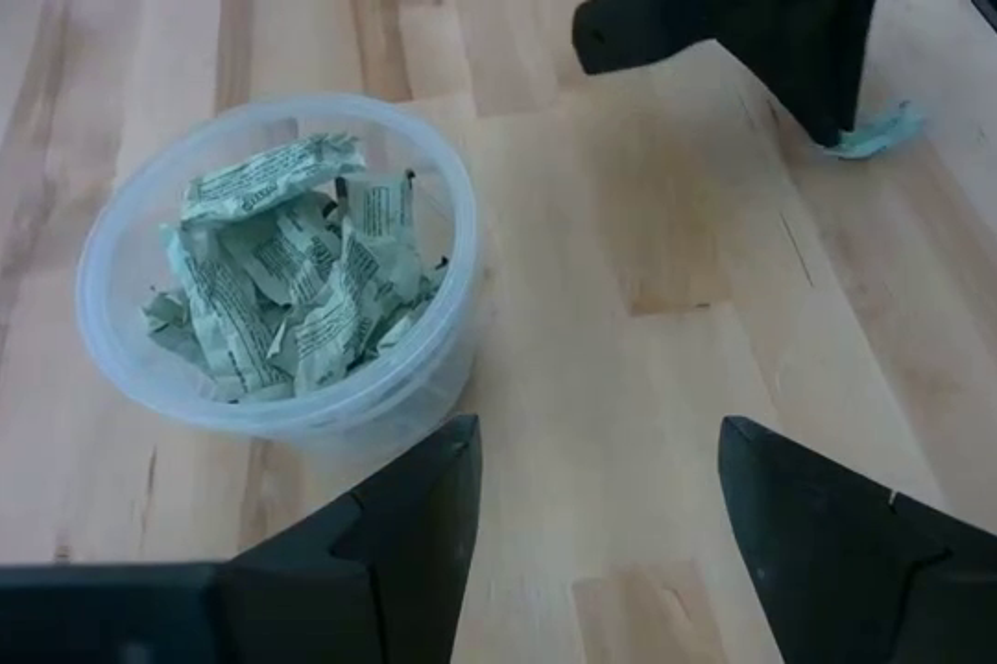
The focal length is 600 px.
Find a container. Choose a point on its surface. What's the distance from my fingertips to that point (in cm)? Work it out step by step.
Where the fingertips would meet: at (603, 443), depth ≈ 11.0 cm
Container: at (372, 414), depth ≈ 15.7 cm
Ahead = object depth - fingertip depth = 15.7 - 11.0 = 4.7 cm
Right of the fingertips ≈ -5.6 cm
Down from the fingertips ≈ 0.1 cm
Straight-line distance = √(ahead² + right² + down²) = √(4.7² + (-5.6)² + 0.1²) = 7.3 cm
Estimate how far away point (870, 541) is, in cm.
6.4
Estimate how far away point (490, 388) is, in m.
0.23
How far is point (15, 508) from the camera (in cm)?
21.3
